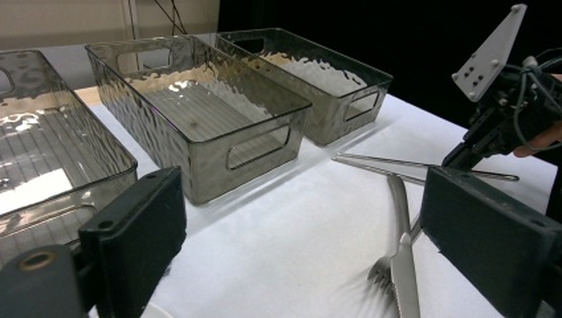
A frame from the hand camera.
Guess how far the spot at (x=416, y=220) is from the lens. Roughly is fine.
0.31 m
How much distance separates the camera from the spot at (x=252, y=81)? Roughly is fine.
0.39 m
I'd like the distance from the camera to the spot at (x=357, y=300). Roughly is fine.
0.23 m
